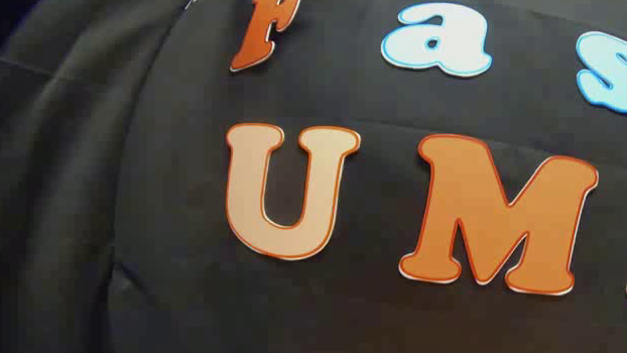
**camera to the spot at (382, 227) distance pls
A rough figure will do. Write numbers in words.**
fifty-four centimetres

**If you measured from the camera, would the spot at (496, 182) or the spot at (277, 273) be closer?**
the spot at (496, 182)

**Report the depth value at the spot at (236, 151). A rough figure will do. Write numbers in words.**
sixty-five centimetres

**The spot at (570, 324) is how far from the spot at (350, 256)? A rough figure will do. Write numbers in words.**
forty-six centimetres

**The spot at (236, 151) and the spot at (277, 273): distance? A rough figure will do. Write numbers in words.**
twenty-eight centimetres

